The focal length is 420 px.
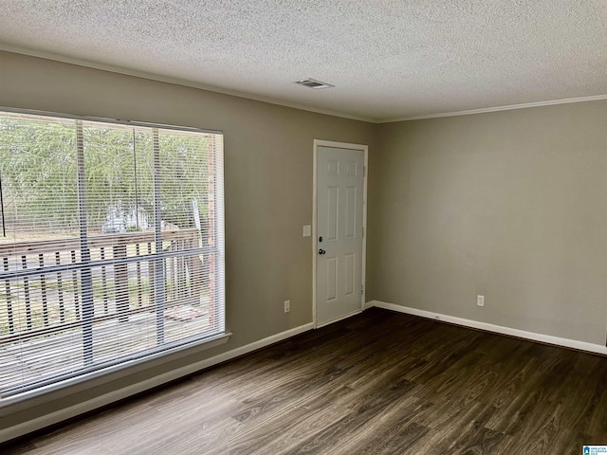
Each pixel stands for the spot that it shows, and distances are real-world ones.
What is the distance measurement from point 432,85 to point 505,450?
2.64 metres

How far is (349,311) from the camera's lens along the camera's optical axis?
5125mm

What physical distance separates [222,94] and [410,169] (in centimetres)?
253

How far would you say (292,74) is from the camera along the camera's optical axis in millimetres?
3043

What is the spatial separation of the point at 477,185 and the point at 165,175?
10.7ft

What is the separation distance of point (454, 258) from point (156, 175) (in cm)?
336

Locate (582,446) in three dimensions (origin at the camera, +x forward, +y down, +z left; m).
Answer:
(2.54, 1.34, -1.70)

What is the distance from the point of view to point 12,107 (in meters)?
2.47

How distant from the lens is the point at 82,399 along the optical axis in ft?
9.46

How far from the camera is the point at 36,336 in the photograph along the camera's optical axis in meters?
2.64

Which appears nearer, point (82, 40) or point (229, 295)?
point (82, 40)

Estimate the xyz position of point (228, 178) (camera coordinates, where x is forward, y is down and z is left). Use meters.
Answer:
(3.63, -0.42, 0.66)

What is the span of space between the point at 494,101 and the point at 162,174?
3.15 m

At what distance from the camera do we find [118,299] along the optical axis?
301 cm

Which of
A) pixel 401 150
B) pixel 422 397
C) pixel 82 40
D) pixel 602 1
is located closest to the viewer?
pixel 602 1

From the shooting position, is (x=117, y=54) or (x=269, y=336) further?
(x=269, y=336)

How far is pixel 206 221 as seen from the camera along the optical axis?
11.6ft

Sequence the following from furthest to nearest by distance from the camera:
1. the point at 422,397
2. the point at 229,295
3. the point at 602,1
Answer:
1. the point at 229,295
2. the point at 422,397
3. the point at 602,1

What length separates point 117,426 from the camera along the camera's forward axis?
2756 mm

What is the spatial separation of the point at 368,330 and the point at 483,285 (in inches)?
53.2

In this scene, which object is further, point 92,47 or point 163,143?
point 163,143

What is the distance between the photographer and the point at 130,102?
300cm

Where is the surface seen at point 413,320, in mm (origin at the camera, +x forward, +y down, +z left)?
(4980, 1113, -1316)
